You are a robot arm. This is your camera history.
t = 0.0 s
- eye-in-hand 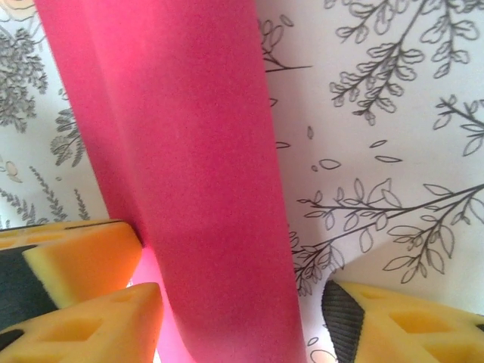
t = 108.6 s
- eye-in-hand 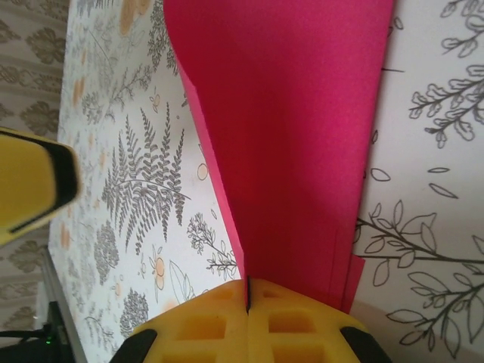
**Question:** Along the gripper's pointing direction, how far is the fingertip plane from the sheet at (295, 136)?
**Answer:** Around 16 mm forward.

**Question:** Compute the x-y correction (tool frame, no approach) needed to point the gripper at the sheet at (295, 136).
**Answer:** Jog 14 mm to the right and 47 mm up.

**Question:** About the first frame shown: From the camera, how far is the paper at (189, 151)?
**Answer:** Depth: 71 mm.

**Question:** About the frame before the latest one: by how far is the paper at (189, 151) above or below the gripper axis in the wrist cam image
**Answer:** Estimate: 48 mm up.

